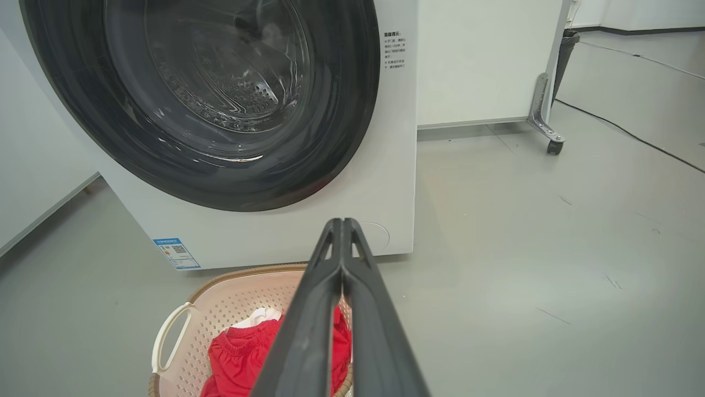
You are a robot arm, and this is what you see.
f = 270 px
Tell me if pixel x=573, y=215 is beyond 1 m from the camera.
nope

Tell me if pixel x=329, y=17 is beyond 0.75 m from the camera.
nope

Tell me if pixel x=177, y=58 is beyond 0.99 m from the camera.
nope

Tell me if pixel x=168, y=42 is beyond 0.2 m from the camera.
yep

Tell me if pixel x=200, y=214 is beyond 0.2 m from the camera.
yep

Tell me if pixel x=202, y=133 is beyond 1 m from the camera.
nope

